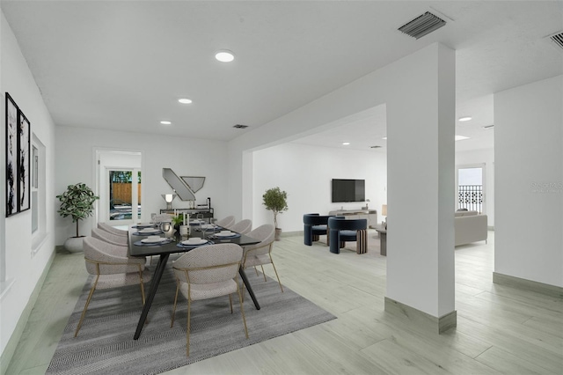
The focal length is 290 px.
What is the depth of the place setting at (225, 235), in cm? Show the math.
Edges: (210, 236), (240, 235)
Physical size: about 35.0 cm
Apparent size = sqrt((240 - 210)^2 + (236 - 235)^2) = 30 px
Depth = focal length * physical size / apparent size = 290 * 35.0 / 30 = 338.3 cm
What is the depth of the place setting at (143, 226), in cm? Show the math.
Edges: (131, 226), (156, 226)
Physical size: about 35.6 cm
Apparent size = 156 - 131 = 25 px
Depth = focal length * physical size / apparent size = 290 * 35.6 / 25 = 413.0 cm
